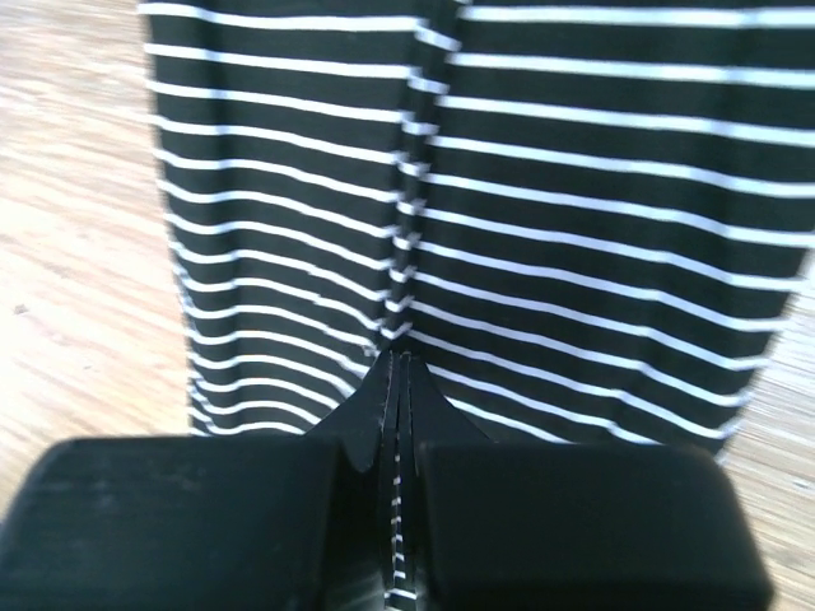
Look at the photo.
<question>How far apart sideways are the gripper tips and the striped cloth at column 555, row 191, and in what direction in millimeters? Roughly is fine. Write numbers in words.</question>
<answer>right: thirty-eight millimetres</answer>
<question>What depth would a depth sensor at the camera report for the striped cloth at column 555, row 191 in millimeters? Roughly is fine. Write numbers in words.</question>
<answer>one hundred twenty-one millimetres</answer>
